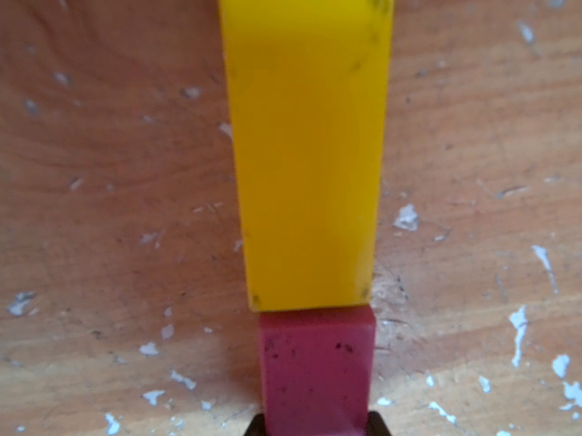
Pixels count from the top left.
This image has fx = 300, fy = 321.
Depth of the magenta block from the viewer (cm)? roughly 7.9 cm
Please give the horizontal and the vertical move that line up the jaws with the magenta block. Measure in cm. 0.0 cm to the left, 2.2 cm up
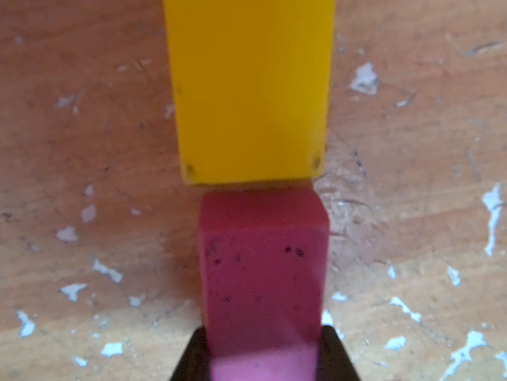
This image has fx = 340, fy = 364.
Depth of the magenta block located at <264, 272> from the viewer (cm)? roughly 7.5 cm
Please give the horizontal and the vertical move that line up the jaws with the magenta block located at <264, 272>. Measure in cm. 0.0 cm to the left, 3.2 cm up
